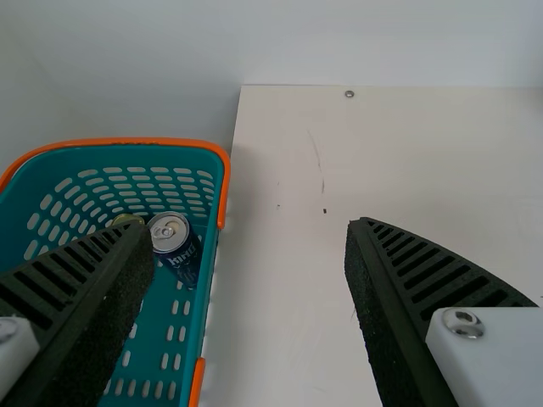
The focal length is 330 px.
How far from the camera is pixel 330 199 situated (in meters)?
0.418

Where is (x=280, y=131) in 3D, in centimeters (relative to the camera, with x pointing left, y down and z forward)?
(-1.3, -9.5, 47.5)

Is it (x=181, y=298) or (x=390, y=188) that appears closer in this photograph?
(x=390, y=188)

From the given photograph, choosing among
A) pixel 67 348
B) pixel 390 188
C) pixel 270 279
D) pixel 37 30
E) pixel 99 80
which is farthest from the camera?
pixel 99 80

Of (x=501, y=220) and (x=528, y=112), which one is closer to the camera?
(x=501, y=220)

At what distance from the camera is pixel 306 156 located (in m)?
0.452

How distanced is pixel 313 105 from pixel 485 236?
0.286 meters

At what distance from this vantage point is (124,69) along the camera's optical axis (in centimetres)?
51.0

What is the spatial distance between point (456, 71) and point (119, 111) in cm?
55.3

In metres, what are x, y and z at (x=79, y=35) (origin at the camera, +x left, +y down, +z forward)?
(0.273, -0.232, 0.466)

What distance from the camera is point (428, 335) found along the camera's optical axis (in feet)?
0.229

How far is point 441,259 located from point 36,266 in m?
0.109

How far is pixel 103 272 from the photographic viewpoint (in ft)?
0.289

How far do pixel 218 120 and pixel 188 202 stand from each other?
16.7 centimetres

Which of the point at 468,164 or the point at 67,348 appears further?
the point at 468,164

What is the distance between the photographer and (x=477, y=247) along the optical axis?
378 millimetres

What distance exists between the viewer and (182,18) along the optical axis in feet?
1.434

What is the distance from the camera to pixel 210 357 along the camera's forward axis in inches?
13.22

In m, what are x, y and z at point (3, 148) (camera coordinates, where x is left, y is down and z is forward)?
(0.382, -0.071, 0.467)

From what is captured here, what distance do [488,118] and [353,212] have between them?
25.6 centimetres

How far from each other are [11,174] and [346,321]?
16.51 inches

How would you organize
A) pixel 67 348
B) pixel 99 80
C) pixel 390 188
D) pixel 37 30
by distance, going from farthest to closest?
pixel 99 80
pixel 37 30
pixel 390 188
pixel 67 348

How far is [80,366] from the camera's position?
71 mm
